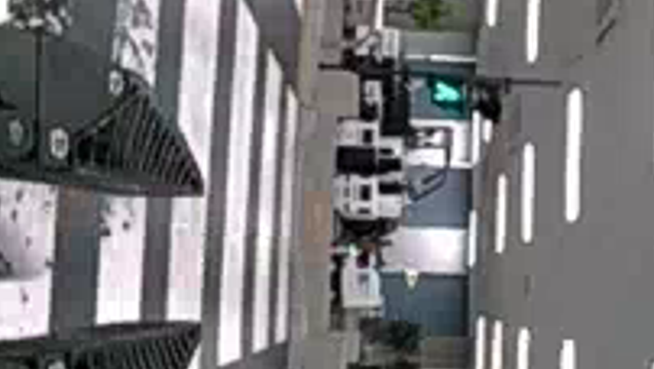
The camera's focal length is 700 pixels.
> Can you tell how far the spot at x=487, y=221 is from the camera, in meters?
It's roughly 8.716 m from the lens.
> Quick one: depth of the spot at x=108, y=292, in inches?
98.1 in or so.
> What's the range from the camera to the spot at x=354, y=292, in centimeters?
The camera is 719.8 cm from the spot at x=354, y=292.
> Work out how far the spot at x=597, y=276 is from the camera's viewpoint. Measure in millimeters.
Looks like 5130 mm.
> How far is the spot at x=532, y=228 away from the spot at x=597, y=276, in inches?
About 88.8 in.
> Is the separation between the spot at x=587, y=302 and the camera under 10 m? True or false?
True
